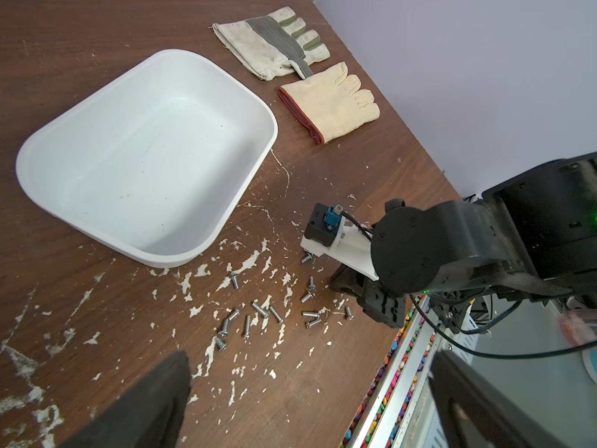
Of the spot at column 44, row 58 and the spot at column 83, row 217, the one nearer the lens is the spot at column 83, row 217.
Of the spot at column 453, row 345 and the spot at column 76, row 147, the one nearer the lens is the spot at column 76, row 147.
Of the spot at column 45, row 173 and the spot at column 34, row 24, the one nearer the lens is the spot at column 45, row 173.
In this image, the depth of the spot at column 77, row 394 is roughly 21 centimeters.
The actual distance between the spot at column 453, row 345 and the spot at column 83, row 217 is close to 54 centimeters.
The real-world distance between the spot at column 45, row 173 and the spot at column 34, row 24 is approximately 22 centimeters.
